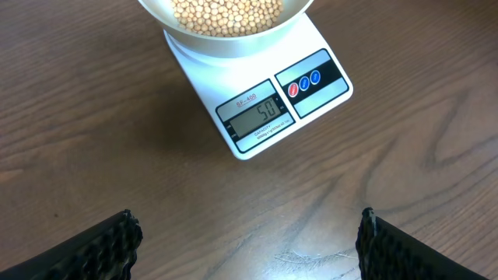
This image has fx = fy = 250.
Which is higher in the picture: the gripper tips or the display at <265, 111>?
the display at <265, 111>
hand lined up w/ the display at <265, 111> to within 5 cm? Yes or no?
yes
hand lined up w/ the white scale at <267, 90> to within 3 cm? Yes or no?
yes
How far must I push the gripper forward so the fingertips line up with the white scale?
19.6 cm
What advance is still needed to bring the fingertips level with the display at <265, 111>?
18.4 cm
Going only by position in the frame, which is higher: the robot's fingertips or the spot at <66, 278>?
the robot's fingertips
